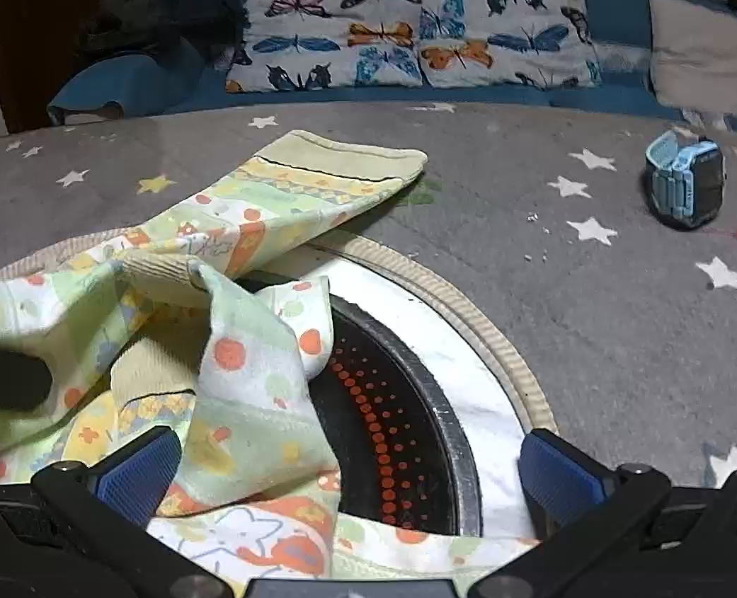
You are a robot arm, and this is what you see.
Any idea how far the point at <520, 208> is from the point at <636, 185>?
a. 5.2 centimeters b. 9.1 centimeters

b.

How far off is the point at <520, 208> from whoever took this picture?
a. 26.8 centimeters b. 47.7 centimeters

a.

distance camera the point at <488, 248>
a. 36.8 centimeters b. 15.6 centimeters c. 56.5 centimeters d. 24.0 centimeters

d.

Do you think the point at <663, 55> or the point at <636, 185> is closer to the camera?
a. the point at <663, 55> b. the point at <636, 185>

b.

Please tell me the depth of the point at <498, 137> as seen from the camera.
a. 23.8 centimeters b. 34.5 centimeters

b.

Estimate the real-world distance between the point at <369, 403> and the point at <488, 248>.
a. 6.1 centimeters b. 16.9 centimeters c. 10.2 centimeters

c.

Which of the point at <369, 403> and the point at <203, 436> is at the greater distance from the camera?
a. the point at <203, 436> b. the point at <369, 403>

b.

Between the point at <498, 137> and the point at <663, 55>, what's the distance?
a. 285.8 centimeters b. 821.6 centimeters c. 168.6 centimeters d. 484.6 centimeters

c.

